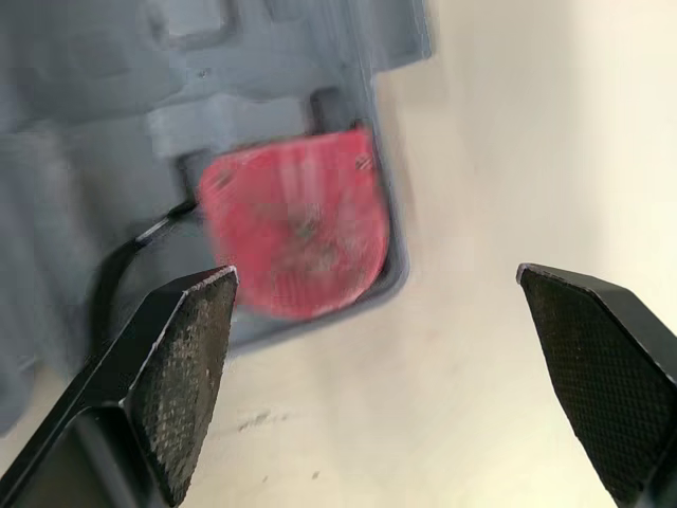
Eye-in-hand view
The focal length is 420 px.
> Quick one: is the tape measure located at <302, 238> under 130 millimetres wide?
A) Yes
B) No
A
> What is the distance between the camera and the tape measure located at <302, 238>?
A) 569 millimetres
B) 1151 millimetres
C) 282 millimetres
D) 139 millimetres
D
